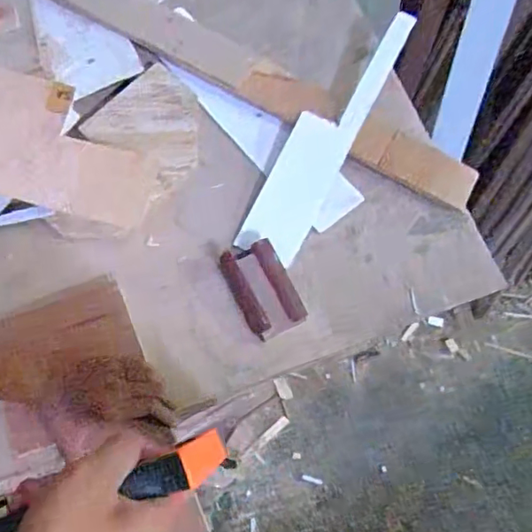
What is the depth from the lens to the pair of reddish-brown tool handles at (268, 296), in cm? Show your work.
Edges: (234, 247), (278, 334)
Actual size parallel to the image plane ~ 10.9 cm
Apparent size = sqrt((278 - 234)**2 + (334 - 247)**2) = 97 px
Focal length ~ 530 px
Distance = focal length * actual size / apparent size = 530 * 10.9 / 97 = 59.6 cm
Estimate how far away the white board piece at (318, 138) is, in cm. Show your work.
Edges: (401, 12), (277, 258)
Actual size parallel to the image plane ~ 32.7 cm
Apparent size = sqrt((401 - 277)**2 + (258 - 12)**2) = 275 px
Distance = focal length * actual size / apparent size = 530 * 32.7 / 275 = 63.0 cm
